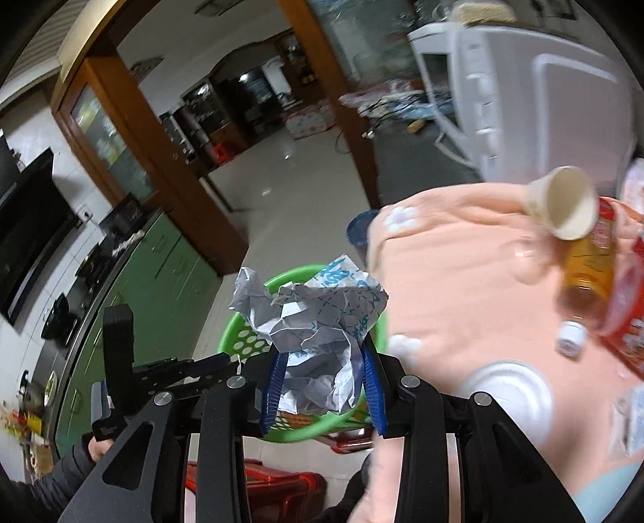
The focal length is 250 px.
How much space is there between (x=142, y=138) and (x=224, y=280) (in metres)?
1.18

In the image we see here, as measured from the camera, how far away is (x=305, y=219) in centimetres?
188.0

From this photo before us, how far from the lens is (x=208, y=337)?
1.44 meters

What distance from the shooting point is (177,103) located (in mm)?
3621

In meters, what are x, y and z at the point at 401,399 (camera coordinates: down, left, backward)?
(0.041, -0.026, -0.071)

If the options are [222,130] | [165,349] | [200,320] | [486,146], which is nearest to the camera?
[486,146]

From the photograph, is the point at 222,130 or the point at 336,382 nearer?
the point at 336,382

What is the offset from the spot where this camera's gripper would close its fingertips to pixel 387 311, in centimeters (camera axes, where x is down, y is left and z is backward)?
(0.4, -7.0, -12.9)

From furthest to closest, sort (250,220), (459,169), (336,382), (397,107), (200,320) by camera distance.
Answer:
(250,220) > (200,320) > (397,107) > (459,169) > (336,382)

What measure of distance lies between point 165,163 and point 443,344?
1.64m

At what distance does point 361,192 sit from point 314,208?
0.40m

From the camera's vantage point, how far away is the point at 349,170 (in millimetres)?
2172

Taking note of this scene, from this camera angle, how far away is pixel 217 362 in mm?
244

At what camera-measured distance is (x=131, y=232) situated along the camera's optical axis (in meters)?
1.13

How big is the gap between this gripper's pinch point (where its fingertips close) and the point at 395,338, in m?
0.13

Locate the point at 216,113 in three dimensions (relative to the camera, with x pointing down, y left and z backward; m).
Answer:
(-3.363, 2.181, -4.013)

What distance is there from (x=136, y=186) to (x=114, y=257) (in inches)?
20.60

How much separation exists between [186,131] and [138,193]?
3901 millimetres

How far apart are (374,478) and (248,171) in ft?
12.75

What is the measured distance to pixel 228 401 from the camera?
2.61 inches

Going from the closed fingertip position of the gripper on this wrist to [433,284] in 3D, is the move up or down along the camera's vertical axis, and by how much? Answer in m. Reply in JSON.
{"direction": "up", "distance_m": 0.026}

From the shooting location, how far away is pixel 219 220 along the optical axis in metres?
1.64

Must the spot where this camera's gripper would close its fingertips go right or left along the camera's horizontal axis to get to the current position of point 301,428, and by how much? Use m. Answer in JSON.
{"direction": "left", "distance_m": 0.023}

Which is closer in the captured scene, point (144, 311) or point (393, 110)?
point (393, 110)

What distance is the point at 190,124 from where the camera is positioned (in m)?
3.88

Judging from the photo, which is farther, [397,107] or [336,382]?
[397,107]

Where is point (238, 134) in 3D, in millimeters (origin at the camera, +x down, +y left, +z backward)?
(-2783, 1651, -4134)
